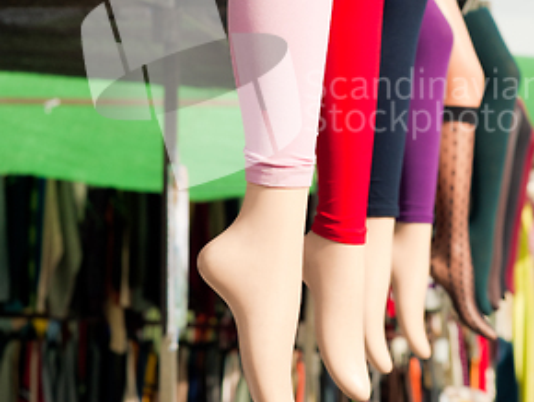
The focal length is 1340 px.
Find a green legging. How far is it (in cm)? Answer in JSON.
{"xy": [490, 144], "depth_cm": 230.3}
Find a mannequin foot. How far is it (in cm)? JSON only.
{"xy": [264, 295], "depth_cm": 129.2}
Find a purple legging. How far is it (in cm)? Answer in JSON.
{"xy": [426, 118], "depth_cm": 182.1}
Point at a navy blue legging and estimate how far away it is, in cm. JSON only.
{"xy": [396, 67], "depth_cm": 164.3}
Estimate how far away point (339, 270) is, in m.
1.428
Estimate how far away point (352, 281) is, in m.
1.429
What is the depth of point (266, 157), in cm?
130.1
